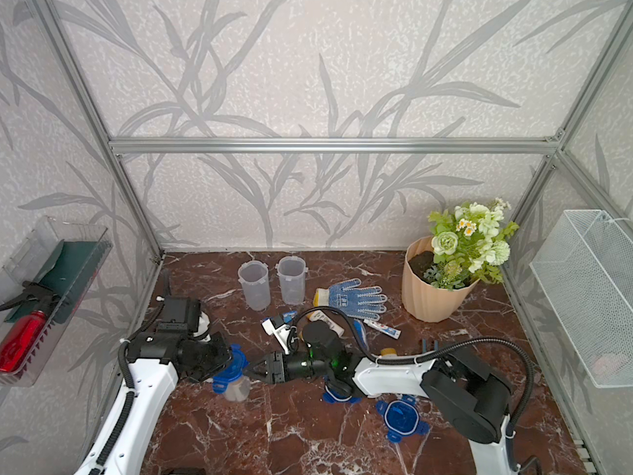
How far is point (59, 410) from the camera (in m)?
0.809
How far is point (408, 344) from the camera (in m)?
1.002
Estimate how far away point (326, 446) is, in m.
0.836
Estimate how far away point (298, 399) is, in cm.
90.7
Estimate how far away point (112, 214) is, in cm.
101.8
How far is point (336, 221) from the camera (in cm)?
118.8
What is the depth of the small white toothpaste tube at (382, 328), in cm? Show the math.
True size ≈ 11.4 cm
Endpoints: (363, 321), (401, 336)
Size in pixels = √((401 - 363)² + (336 - 321)²) = 41 px
Focal length ≈ 360 px
Depth = focal length · true size / size in pixels = 360 · 11.4 / 41 = 100.1 cm
